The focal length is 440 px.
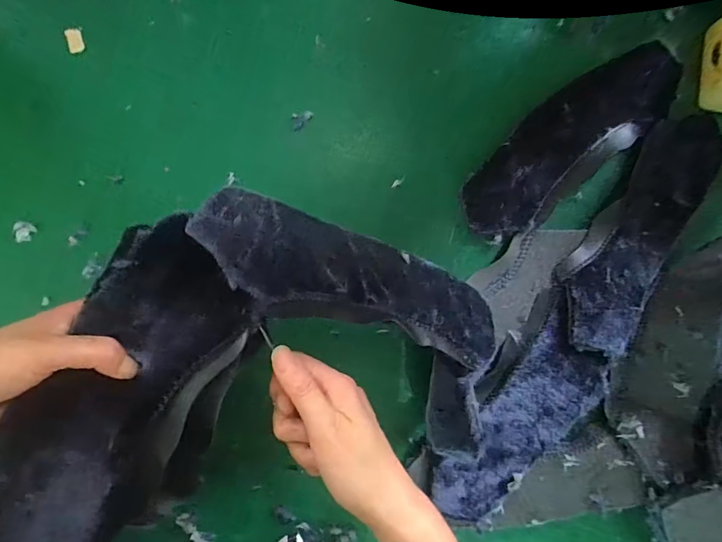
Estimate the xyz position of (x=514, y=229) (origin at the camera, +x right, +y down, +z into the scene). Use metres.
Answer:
(0.167, -0.045, 0.479)

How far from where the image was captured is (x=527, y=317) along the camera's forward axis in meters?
0.475

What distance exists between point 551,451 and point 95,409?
1.406 ft

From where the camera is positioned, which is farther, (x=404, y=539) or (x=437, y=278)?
(x=437, y=278)

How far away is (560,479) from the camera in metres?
0.474

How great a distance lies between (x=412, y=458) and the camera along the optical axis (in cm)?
46.4

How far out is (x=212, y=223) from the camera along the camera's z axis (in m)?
0.283

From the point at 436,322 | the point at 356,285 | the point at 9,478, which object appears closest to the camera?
the point at 9,478

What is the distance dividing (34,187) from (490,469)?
545 mm

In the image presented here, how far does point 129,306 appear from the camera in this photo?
0.280 m

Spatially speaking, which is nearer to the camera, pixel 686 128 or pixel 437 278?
pixel 437 278

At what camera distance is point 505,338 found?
47.3cm

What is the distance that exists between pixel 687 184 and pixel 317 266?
0.452 metres

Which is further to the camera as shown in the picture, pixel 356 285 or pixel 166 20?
pixel 166 20

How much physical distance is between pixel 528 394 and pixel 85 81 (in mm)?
559

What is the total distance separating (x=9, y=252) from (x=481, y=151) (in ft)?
1.620

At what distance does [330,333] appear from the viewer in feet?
1.544

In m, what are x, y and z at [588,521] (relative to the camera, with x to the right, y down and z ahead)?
(0.252, 0.277, 0.486)

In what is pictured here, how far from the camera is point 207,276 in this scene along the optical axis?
0.283 meters

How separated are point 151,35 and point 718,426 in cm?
70.6

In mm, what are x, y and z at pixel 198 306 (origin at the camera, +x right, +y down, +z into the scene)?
(-104, 23, 282)

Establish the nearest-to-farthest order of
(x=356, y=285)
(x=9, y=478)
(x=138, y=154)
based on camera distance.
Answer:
(x=9, y=478) → (x=356, y=285) → (x=138, y=154)

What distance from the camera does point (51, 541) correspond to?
0.260 metres
